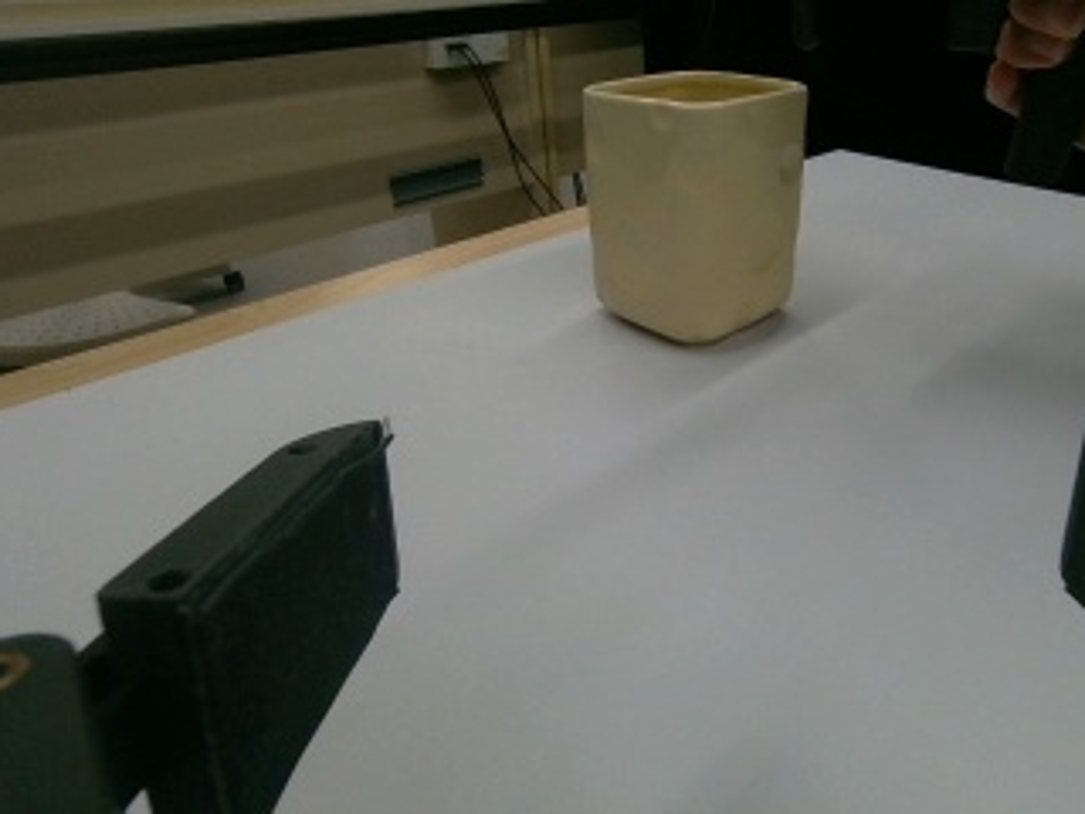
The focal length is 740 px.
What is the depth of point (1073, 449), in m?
0.274
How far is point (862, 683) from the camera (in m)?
0.190
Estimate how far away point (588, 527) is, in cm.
24.5
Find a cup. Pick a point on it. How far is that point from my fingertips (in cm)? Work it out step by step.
Where the fingertips would meet: at (711, 456), depth ≈ 11.4 cm
Cup: at (689, 130), depth ≈ 29.1 cm
Ahead = object depth - fingertip depth = 29.1 - 11.4 = 17.7 cm
Right of the fingertips ≈ 0.7 cm
Down from the fingertips ≈ -11.7 cm
Distance = √(ahead² + right² + down²) = √(17.7² + 0.7² + (-11.7)²) = 21.2 cm
